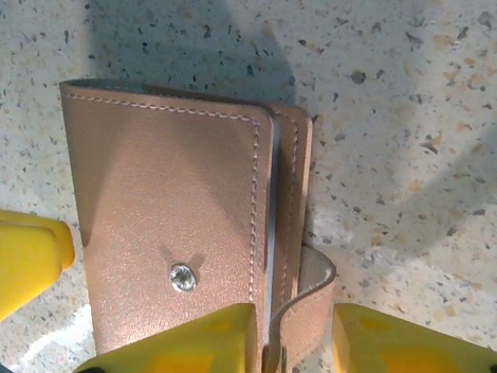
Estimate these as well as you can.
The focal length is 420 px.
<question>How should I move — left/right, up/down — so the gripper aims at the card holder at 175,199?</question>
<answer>3.2 cm left, 1.6 cm up.</answer>
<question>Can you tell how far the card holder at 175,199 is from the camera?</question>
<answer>About 11.2 cm.</answer>
